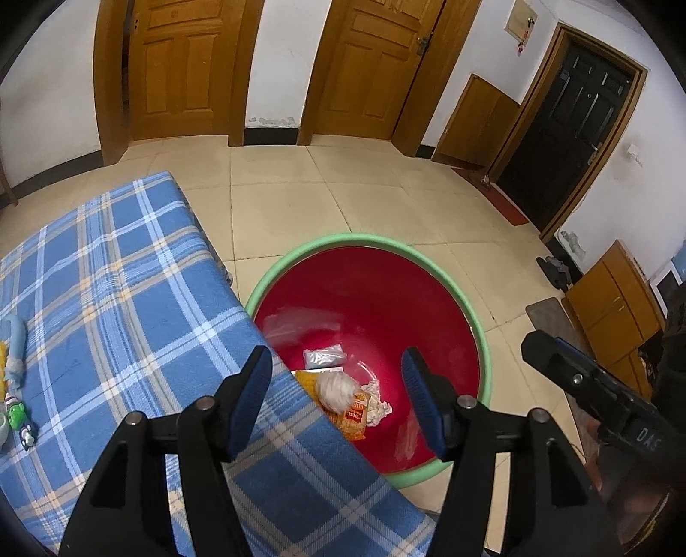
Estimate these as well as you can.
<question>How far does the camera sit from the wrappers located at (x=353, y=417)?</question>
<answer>34.8 cm or so.</answer>
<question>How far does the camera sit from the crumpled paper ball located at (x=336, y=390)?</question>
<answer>34.4 cm or so.</answer>
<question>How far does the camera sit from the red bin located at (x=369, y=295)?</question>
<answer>34.9 cm or so.</answer>
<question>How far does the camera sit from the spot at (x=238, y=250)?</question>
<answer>92.8 cm or so.</answer>
